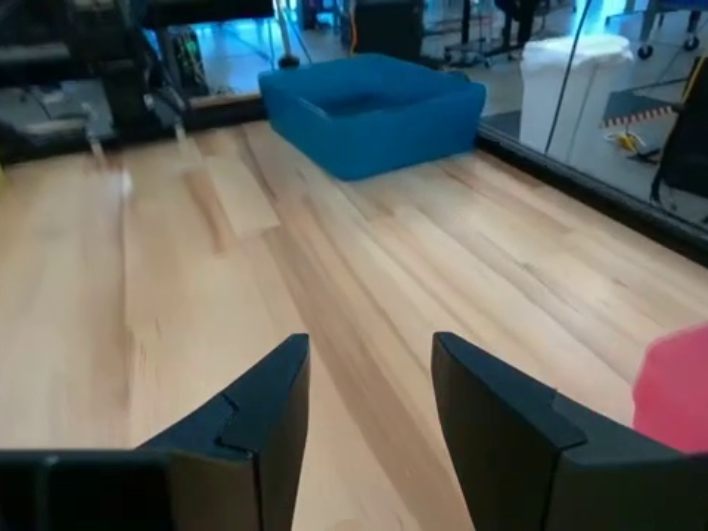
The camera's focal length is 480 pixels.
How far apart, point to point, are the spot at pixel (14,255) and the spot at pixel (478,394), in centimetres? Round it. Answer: Approx. 45 centimetres.
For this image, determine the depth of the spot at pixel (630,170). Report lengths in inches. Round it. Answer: Approx. 96 inches.
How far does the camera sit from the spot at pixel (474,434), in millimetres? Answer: Approx. 84 millimetres.
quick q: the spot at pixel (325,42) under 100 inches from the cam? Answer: No.
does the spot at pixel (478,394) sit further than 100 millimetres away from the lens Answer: No.
